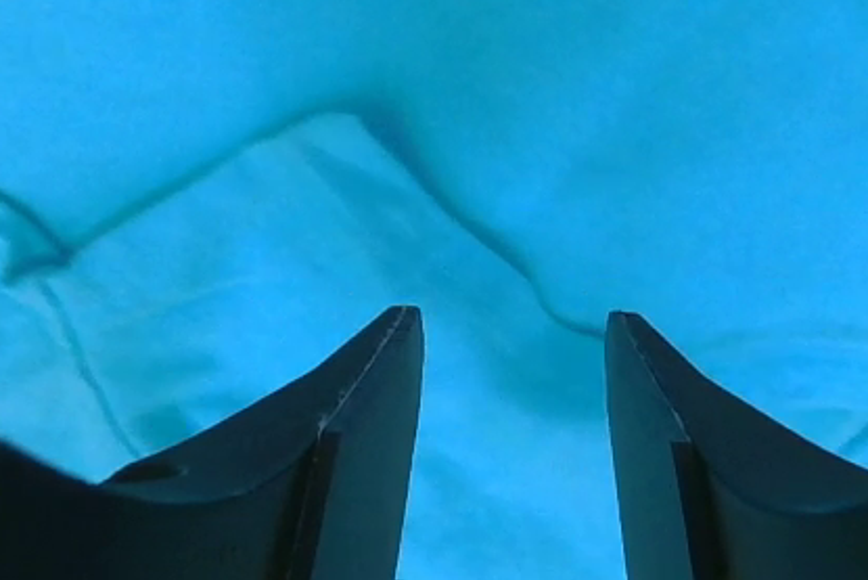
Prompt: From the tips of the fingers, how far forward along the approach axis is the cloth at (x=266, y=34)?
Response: approx. 69 mm

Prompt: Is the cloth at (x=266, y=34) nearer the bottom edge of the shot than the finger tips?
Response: no

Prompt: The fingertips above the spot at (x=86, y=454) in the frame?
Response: yes

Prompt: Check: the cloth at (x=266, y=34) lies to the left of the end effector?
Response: yes

